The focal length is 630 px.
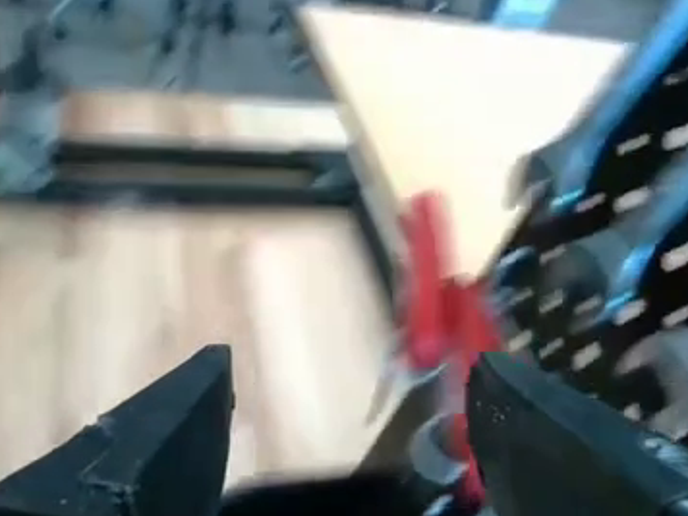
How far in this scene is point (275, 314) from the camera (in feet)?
1.69

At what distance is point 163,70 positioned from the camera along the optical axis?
2257 millimetres

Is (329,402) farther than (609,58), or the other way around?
(609,58)

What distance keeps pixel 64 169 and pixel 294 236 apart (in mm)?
217

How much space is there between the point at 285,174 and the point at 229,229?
0.09 metres

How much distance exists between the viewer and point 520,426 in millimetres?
85

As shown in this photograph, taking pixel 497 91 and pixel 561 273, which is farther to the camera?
pixel 497 91

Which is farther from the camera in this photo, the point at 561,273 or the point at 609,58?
the point at 609,58

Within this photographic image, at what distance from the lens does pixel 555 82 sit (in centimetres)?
103.4

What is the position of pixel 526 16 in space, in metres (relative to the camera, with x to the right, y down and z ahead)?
(0.904, -1.210, 3.226)

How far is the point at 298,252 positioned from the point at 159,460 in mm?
508

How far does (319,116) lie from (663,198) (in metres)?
0.58

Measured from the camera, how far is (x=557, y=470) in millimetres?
77

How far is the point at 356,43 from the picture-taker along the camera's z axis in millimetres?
951

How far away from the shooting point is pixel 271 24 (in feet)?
9.08

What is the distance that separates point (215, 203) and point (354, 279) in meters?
0.15

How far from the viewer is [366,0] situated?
2920 mm

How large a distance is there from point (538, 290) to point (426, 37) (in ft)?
2.90

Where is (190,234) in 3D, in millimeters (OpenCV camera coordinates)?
(-138, -21, 548)

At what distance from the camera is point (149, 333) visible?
0.46m

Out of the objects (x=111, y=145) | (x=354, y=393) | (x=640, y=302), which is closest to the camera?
(x=640, y=302)

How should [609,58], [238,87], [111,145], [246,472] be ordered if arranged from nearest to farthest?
[246,472], [111,145], [609,58], [238,87]

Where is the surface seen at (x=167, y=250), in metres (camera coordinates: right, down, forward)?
(-0.153, -0.007, 0.528)
